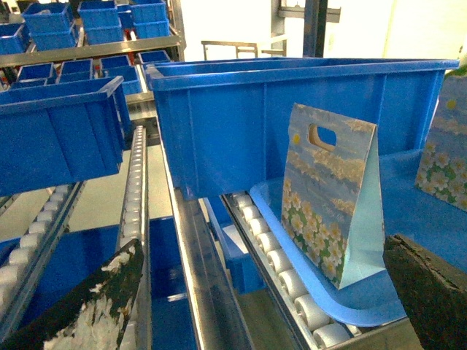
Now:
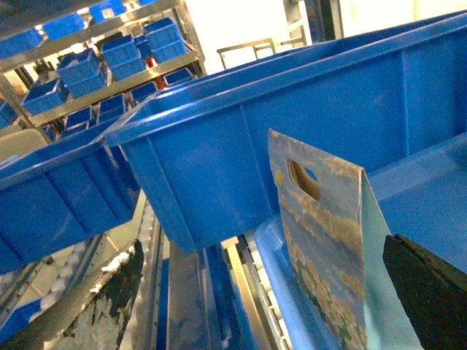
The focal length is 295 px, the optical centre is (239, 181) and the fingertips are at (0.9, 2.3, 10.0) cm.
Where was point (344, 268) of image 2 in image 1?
[342, 197]
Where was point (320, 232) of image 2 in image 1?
[326, 175]
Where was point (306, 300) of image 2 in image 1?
[291, 239]
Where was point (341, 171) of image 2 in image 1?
[359, 128]
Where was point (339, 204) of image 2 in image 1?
[352, 150]
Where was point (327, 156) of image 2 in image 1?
[349, 119]
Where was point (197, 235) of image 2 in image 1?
[202, 186]
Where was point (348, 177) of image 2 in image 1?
[364, 131]
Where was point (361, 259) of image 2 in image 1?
[359, 186]
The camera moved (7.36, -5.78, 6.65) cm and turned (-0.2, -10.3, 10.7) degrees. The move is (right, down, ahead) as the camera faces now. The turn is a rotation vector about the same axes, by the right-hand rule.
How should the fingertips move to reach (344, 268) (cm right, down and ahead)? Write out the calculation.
Same point in image 1: (342, 197)
Lens distortion: small
With the camera's turn undone = (342, 197) rotated by (0.2, 10.3, -10.7) degrees = (407, 171)
Shift in y = 171 − 268 = -97 px
Pixels from centre = 171 − 181 = -10 px
Depth = (focal length × move down − pixels from centre × move ahead) ÷ shift = (295 × (-5.78) − (-10) × 6.65) ÷ (-97) = (-1705.1 − (-66.5)) ÷ (-97) = -1638.6 ÷ (-97) = 16.9 cm
Right of the camera = (x − centre x) × depth ÷ focal length = (344 − 239) × 16.9 ÷ 295 = 6.0 cm
Down from the camera = (y − centre y) × depth ÷ focal length = (268 − 181) × 16.9 ÷ 295 = 5.0 cm
Offset = (right, down, depth) − fingertips = (6.0, 5.0, 16.9) − (0.9, 2.3, 10.0) = (5.1, 2.7, 6.9) cm
If I closed now, would that point be between the fingertips? no
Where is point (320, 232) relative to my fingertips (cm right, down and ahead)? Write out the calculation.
Same point in image 1: (326, 175)
Lens distortion: small
With the camera's turn undone = (326, 175) rotated by (0.2, 10.3, -10.7) degrees = (384, 151)
Shift in y = 151 − 232 = -81 px
Pixels from centre = 151 − 181 = -30 px
Depth = (focal length × move down − pixels from centre × move ahead) ÷ shift = (295 × (-5.78) − (-30) × 6.65) ÷ (-81) = (-1705.1 − (-199.5)) ÷ (-81) = -1505.6 ÷ (-81) = 18.6 cm
Right of the camera = (x − centre x) × depth ÷ focal length = (320 − 239) × 18.6 ÷ 295 = 5.1 cm
Down from the camera = (y − centre y) × depth ÷ focal length = (232 − 181) × 18.6 ÷ 295 = 3.2 cm
Offset = (right, down, depth) − fingertips = (5.1, 3.2, 18.6) − (0.9, 2.3, 10.0) = (4.2, 0.9, 8.6) cm
If I closed now, would that point be between the fingertips? no
